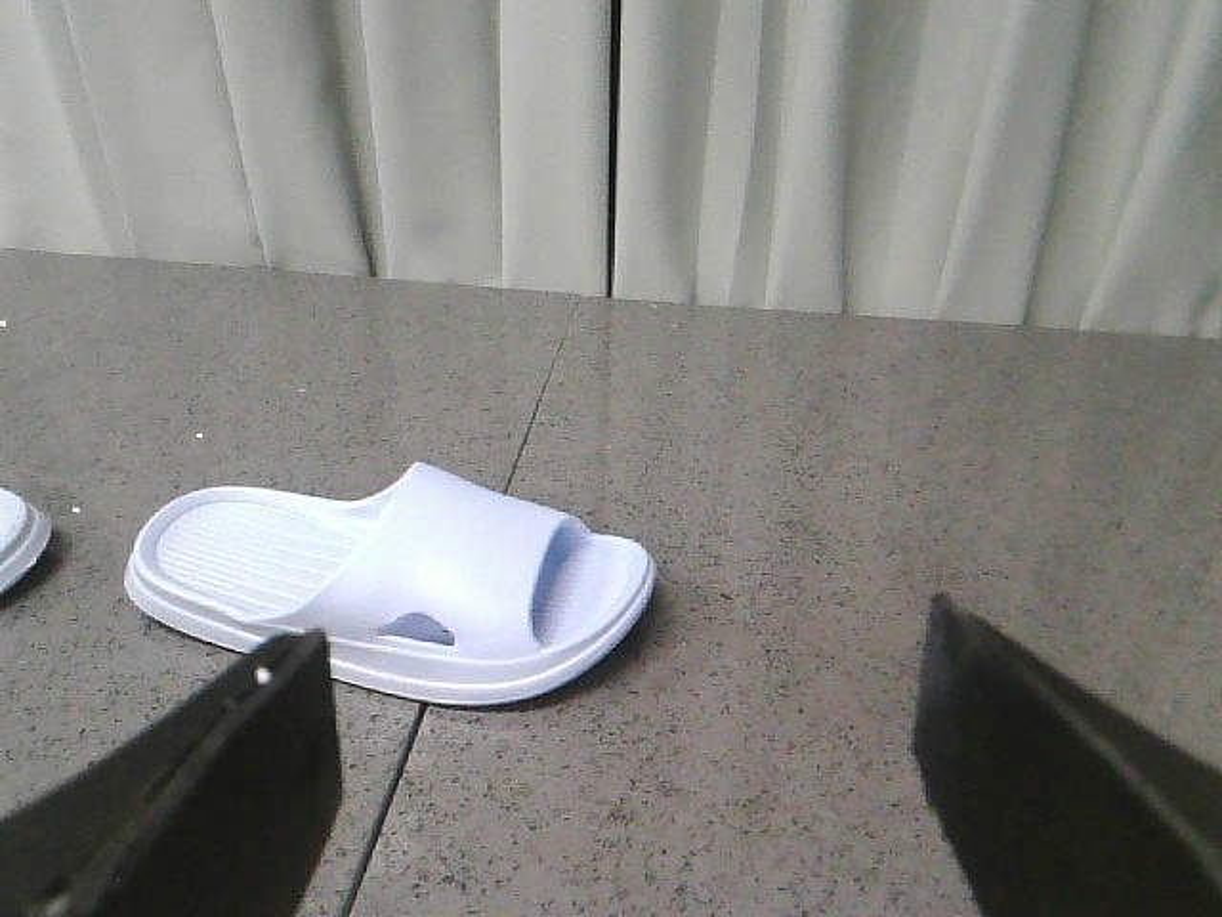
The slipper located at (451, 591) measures 103 mm across.
